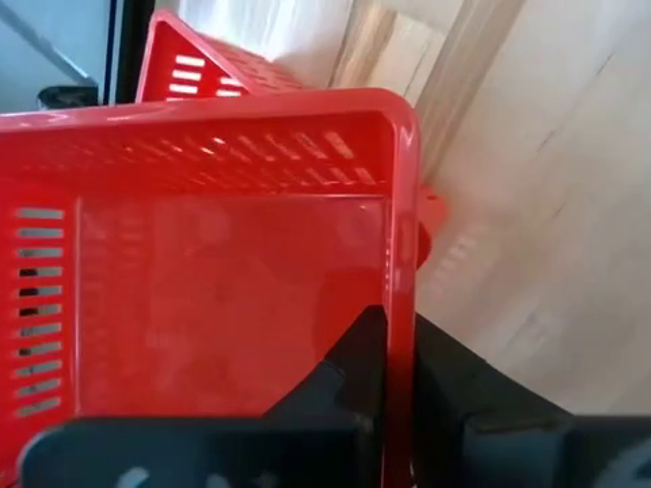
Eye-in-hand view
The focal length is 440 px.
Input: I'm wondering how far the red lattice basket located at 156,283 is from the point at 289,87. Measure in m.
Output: About 0.108m
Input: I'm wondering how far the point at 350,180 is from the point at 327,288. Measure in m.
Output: About 0.043m
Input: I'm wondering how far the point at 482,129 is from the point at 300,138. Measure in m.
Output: About 0.108m
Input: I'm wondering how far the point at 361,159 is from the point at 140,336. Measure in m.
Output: About 0.127m
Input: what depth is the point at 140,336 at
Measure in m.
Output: About 0.186m
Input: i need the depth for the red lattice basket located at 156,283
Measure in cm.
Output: About 18.4cm
